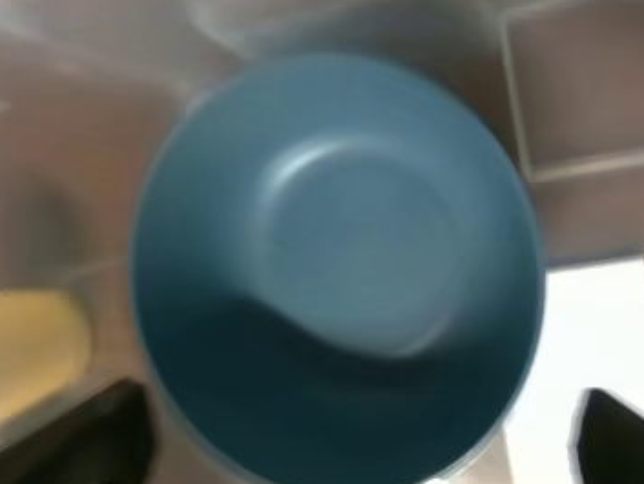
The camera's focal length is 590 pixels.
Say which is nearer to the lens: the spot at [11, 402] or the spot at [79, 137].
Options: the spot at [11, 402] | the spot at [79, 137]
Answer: the spot at [11, 402]
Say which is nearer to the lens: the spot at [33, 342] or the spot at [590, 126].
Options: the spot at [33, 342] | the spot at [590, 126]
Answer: the spot at [590, 126]
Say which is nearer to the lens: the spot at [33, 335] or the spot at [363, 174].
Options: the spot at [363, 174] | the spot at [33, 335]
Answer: the spot at [363, 174]
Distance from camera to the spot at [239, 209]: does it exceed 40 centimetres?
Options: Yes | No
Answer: No
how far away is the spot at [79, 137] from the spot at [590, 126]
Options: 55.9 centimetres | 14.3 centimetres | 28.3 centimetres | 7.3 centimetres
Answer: 28.3 centimetres
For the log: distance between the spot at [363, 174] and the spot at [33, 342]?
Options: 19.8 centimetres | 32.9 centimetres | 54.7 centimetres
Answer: 19.8 centimetres
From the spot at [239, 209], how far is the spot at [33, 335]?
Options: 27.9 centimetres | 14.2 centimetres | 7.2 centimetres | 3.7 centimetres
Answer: 14.2 centimetres
